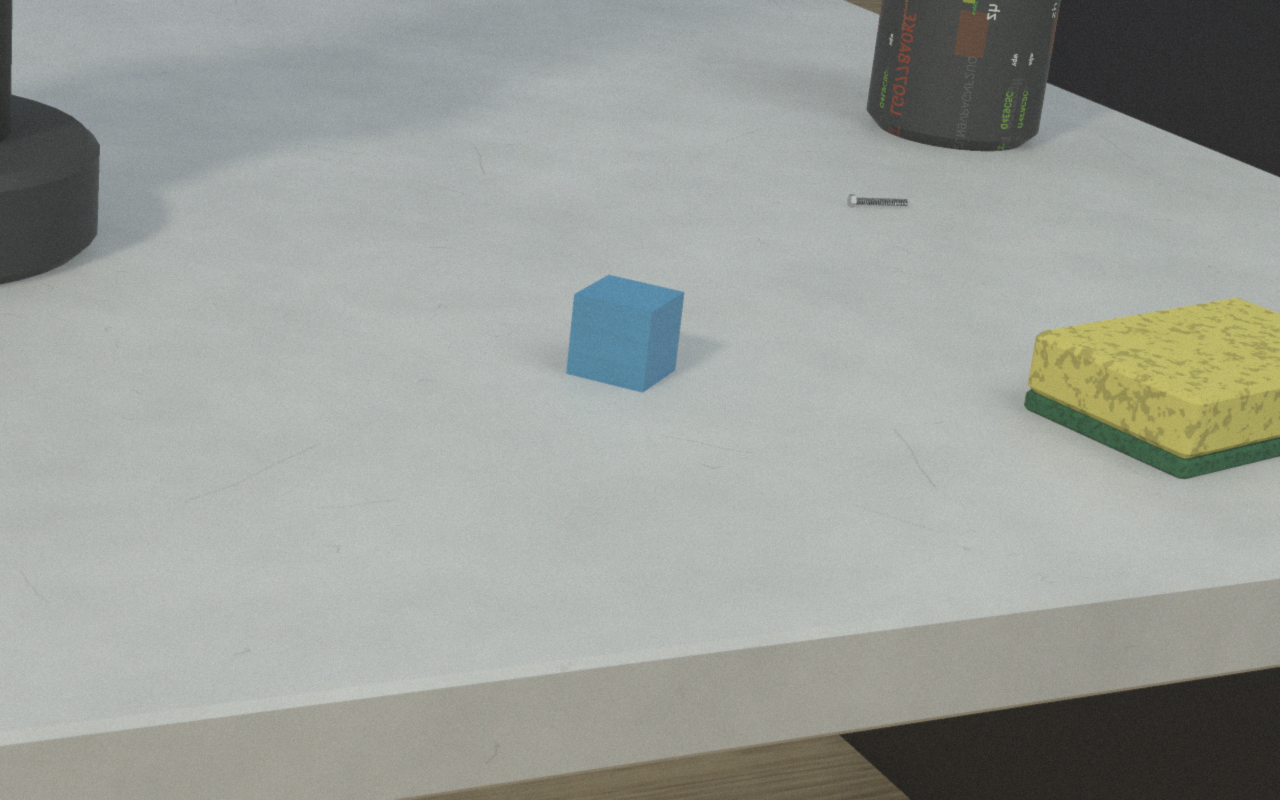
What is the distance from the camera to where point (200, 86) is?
991mm

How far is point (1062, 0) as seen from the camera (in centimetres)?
166.5

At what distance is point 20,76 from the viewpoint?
974mm

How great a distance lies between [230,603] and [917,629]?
0.535 feet

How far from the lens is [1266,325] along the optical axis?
0.736 m

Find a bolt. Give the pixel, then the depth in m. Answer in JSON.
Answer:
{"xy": [875, 201], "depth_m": 0.919}

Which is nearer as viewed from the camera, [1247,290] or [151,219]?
[151,219]

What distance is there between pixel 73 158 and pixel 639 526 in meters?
0.252

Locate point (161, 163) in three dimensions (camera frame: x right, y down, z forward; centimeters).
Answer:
(-17.8, -8.8, 87.1)

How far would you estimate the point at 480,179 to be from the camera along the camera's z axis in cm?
89.7

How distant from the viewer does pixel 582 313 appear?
0.691 metres

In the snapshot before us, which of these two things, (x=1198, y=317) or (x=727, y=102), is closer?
(x=1198, y=317)

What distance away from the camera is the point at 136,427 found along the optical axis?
0.623m

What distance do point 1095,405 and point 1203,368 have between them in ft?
0.109

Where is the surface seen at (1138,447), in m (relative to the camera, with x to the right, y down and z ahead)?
(0.145, 0.014, 0.679)

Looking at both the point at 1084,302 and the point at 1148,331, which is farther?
the point at 1084,302

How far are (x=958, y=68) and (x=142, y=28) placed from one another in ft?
1.235

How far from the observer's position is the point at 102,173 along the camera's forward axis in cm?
85.0
